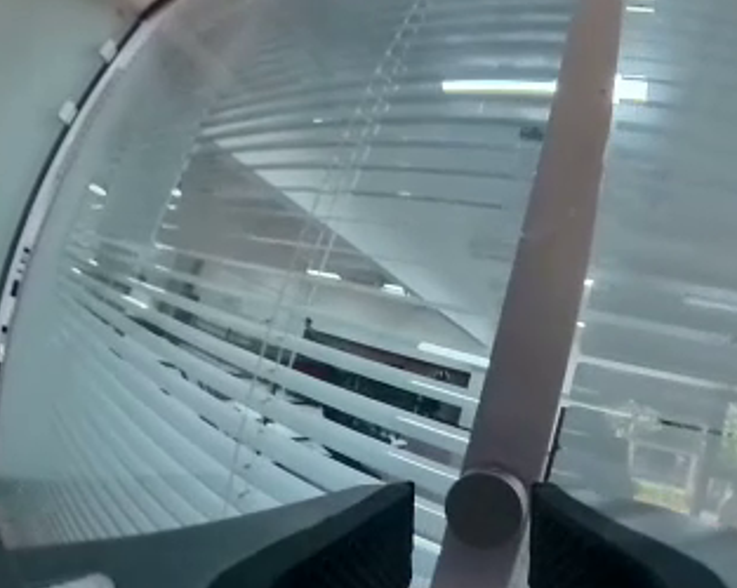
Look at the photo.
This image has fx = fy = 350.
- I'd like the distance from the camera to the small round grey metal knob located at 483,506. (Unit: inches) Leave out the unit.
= 3.7
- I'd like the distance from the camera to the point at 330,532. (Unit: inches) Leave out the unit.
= 2.7
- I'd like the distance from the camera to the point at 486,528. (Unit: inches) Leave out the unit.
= 3.6
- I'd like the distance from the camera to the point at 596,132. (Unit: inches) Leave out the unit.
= 5.1
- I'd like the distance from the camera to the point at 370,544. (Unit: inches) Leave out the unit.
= 3.0
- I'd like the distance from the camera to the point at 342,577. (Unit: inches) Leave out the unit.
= 2.6
